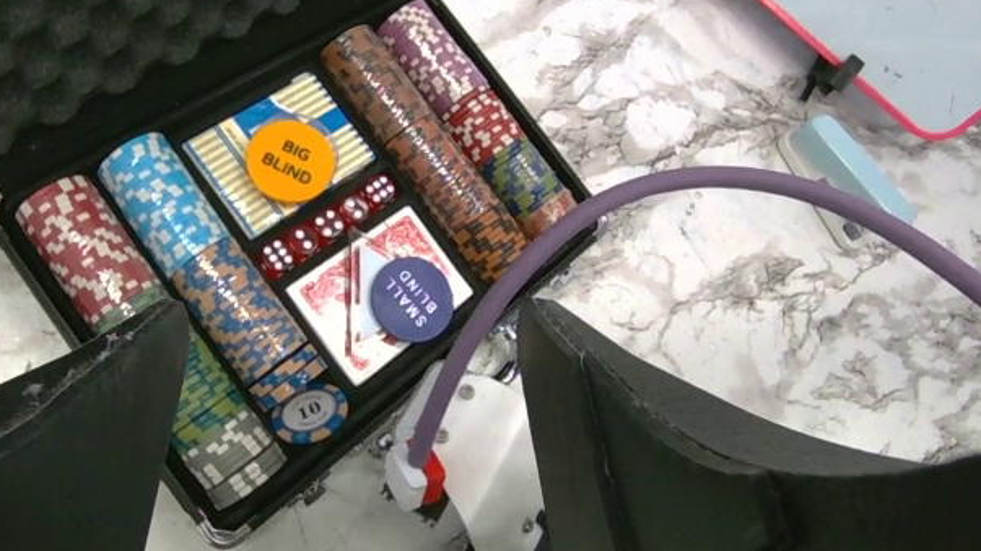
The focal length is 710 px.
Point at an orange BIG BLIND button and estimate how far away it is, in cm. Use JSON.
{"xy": [290, 155], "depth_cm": 38.9}
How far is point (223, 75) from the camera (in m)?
0.393
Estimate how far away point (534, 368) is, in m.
0.132
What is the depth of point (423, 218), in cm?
41.8
